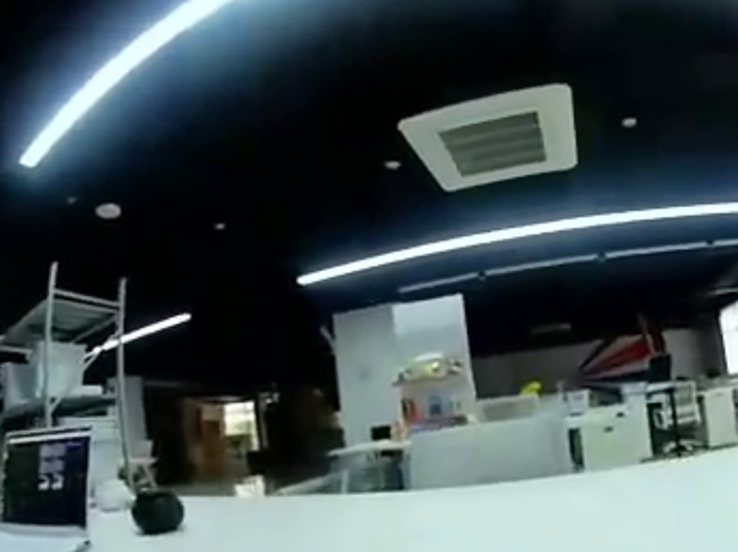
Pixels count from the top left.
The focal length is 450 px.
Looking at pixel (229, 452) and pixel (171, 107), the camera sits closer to pixel (171, 107).
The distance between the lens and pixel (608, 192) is 327cm.
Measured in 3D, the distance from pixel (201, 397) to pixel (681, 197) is 570cm.
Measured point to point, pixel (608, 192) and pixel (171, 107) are 322cm apart.
